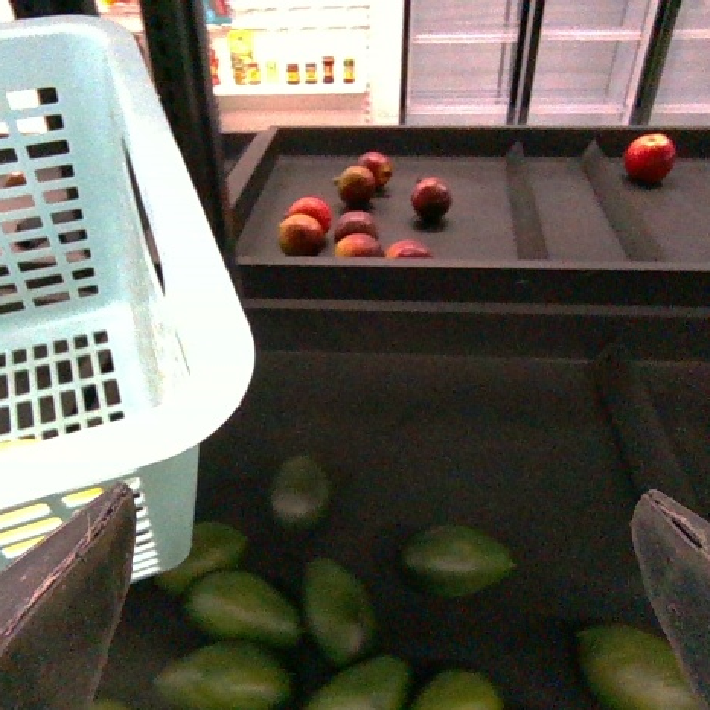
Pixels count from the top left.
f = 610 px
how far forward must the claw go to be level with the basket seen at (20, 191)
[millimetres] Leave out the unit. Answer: 281
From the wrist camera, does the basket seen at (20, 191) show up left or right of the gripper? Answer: left
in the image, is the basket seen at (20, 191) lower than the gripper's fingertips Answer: no
